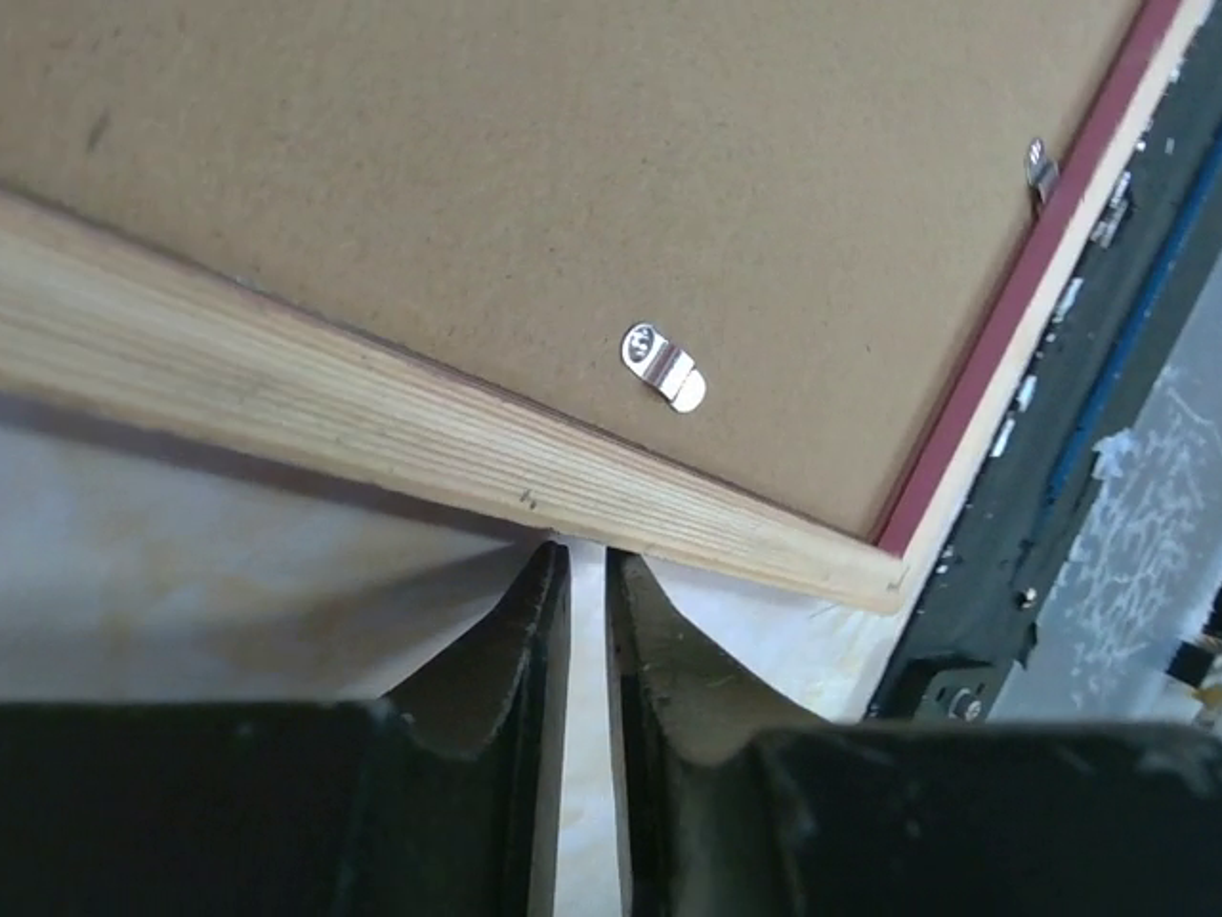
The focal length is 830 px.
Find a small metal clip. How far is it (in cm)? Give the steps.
Location: (1041, 172)
Endpoints: (1042, 142), (1042, 205)
Span in the image = 205 - 142 = 63 px
Physical span ≈ 1.5 cm
Depth = focal length · physical span / span in the image = 830 · 1.5 / 63 = 19.8 cm
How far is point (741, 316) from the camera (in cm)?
14.6
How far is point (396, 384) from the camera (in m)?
0.095
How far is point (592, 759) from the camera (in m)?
0.183
